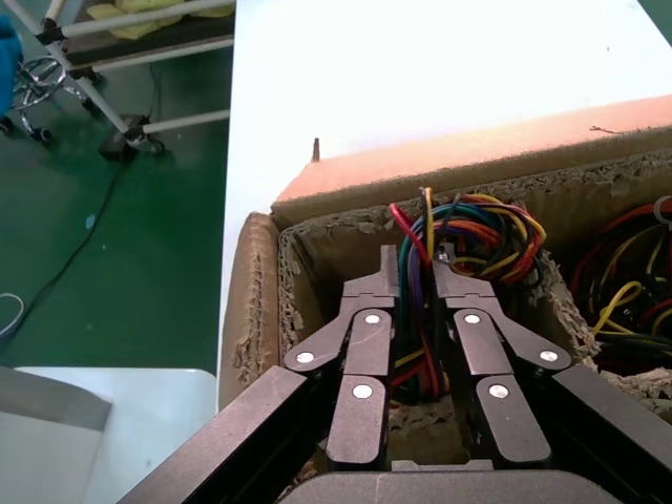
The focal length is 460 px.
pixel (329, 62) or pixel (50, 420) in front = pixel (329, 62)
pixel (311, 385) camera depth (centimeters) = 9.6
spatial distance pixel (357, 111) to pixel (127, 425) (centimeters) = 77.0
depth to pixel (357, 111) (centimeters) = 60.5
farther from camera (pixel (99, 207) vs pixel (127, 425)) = pixel (99, 207)
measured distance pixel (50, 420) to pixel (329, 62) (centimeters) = 76.9
